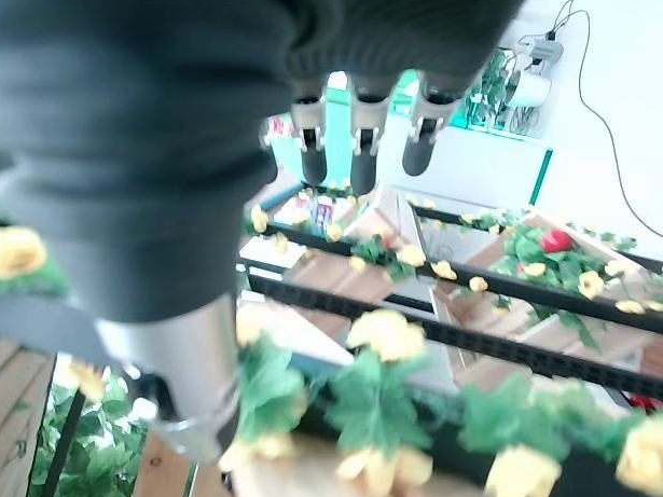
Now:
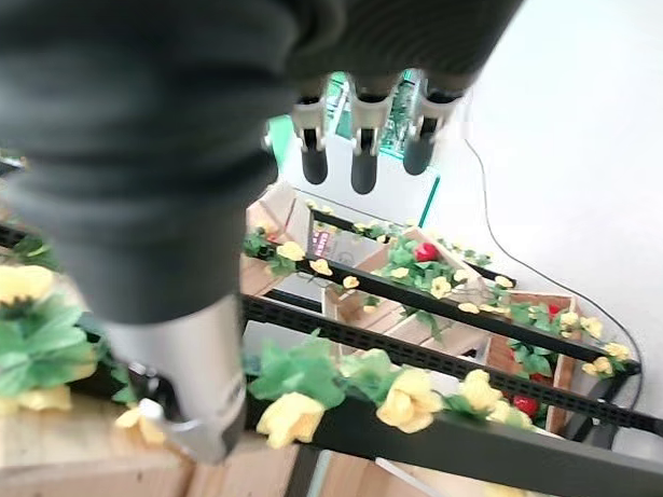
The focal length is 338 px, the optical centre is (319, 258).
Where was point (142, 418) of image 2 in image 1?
[368, 470]
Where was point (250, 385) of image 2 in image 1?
[458, 436]
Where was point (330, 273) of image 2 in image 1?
[454, 276]
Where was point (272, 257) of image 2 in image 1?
[391, 263]
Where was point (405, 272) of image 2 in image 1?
[542, 268]
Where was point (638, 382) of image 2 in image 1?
out of view
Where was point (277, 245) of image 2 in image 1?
[395, 250]
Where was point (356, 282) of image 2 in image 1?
[484, 284]
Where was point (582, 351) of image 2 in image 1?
out of view
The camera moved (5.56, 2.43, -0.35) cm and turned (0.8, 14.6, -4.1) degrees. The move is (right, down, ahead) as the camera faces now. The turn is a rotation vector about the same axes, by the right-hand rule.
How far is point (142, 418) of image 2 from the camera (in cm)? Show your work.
Same point in image 1: (368, 470)
Lens distortion: small
With the camera's turn undone = (368, 470) rotated by (-0.8, -14.6, 4.1) degrees = (266, 477)
Parallax in x = 266 - 142 = 124 px
Pixels from centre = 266 - 319 = -53 px
Depth = (focal length × move right - pixels from centre × move ahead) / parallax = (338 × 5.56 - (-53) × (-0.35)) / 124 = (1879.28 - 18.55) / 124 = 1860.73 / 124 = 15.0 cm
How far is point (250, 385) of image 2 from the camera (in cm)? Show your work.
Same point in image 1: (458, 436)
Lens distortion: small
With the camera's turn undone = (458, 436) rotated by (-0.8, -14.6, 4.1) degrees = (354, 437)
Parallax in x = 354 - 250 = 104 px
Pixels from centre = 354 - 319 = 35 px
Depth = (focal length × move right - pixels from centre × move ahead) / parallax = (338 × 5.56 - 35 × (-0.35)) / 104 = (1879.28 - (-12.25)) / 104 = 1891.53 / 104 = 18.2 cm
